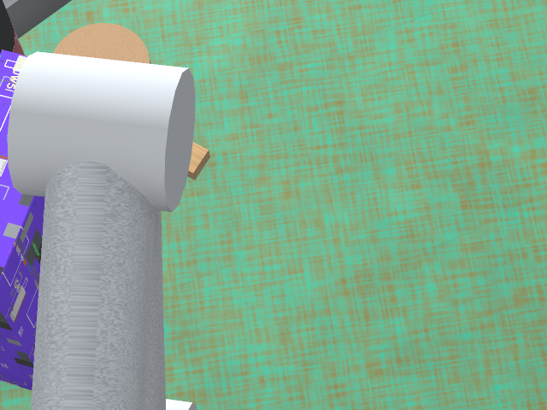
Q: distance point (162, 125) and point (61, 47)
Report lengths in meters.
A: about 0.55 metres
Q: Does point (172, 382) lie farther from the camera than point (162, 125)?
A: yes
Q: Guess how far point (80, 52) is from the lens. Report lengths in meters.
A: about 1.32 metres
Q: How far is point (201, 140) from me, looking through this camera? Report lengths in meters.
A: about 1.28 metres
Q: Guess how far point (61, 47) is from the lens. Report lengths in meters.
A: about 1.32 metres
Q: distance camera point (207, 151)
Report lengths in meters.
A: about 1.26 metres
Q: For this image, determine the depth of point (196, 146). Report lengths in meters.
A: about 1.27 metres
